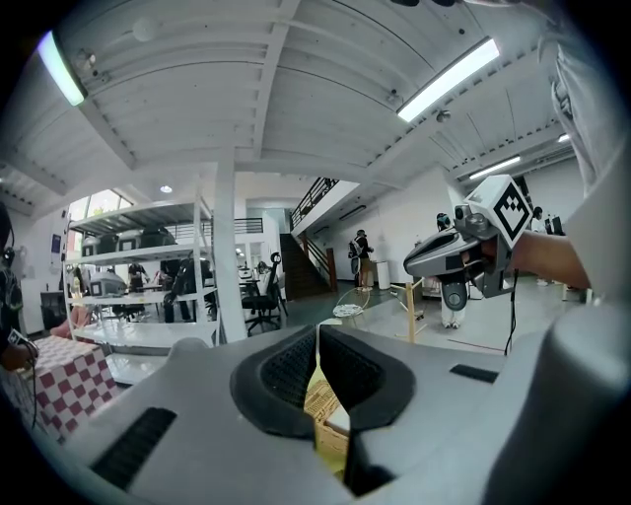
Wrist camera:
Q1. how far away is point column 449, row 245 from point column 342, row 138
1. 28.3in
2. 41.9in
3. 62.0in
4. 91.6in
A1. 4

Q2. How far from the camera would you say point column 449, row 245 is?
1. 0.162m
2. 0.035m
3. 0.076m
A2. 1

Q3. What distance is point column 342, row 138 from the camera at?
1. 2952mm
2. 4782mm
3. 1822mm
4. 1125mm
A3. 3

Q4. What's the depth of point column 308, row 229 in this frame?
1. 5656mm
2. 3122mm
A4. 1

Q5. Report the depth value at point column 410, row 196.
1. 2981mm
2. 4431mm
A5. 1

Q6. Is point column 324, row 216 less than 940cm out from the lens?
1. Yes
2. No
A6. 1

